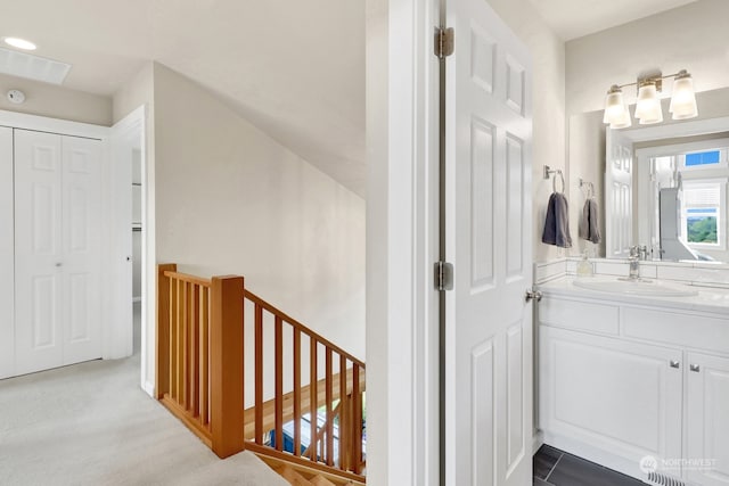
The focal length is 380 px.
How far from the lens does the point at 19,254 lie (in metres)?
2.88

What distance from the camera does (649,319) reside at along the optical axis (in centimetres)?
167

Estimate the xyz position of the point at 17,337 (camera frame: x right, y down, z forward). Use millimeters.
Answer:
(-2634, 718, 2885)

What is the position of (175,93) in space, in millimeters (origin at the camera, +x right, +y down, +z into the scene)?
(-1277, -1010, 2572)

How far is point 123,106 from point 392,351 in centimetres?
305

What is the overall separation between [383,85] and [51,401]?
2.94 meters

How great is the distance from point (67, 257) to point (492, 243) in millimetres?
3366

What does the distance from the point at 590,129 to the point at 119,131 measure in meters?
3.45

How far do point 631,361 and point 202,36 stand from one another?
2.78 metres

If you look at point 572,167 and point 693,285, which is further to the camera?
point 572,167

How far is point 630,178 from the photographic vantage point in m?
2.21

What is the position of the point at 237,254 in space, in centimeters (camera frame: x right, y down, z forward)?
(-103, 9, 307)

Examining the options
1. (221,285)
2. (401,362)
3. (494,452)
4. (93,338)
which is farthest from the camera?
(93,338)

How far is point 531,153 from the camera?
1.65 m

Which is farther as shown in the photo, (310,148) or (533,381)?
(310,148)

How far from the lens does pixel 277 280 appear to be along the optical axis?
343 cm

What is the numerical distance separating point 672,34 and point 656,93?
30cm

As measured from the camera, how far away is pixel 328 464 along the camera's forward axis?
278cm

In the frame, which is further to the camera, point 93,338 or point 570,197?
point 93,338

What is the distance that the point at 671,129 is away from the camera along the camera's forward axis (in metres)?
2.06

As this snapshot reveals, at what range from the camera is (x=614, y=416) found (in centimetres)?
175

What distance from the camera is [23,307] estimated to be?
9.53 feet

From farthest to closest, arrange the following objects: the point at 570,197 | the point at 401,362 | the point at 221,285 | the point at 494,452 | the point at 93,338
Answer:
the point at 93,338, the point at 570,197, the point at 221,285, the point at 494,452, the point at 401,362
